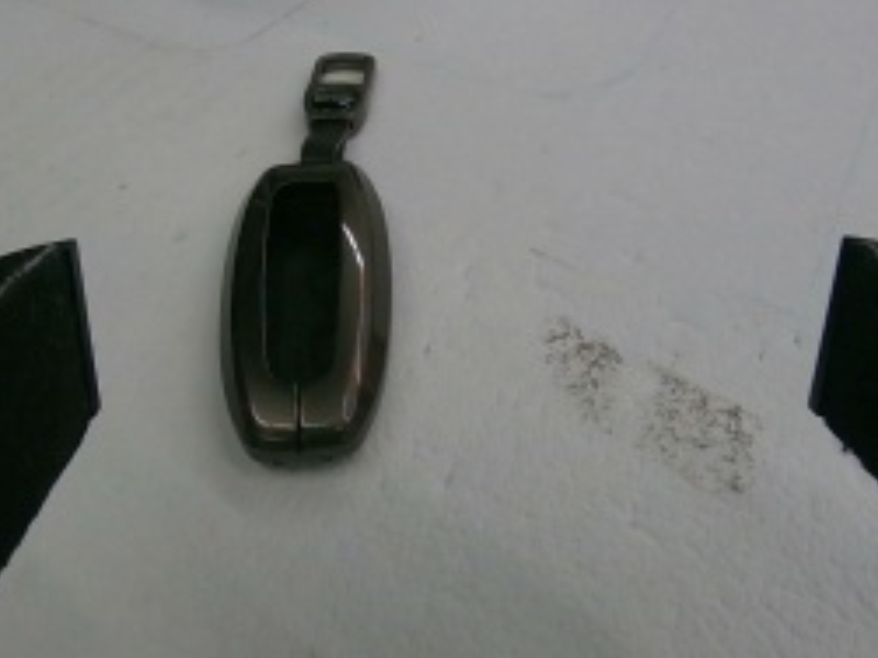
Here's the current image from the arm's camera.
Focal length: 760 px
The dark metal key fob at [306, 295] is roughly 4 cm across.
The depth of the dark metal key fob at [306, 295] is 19 cm.
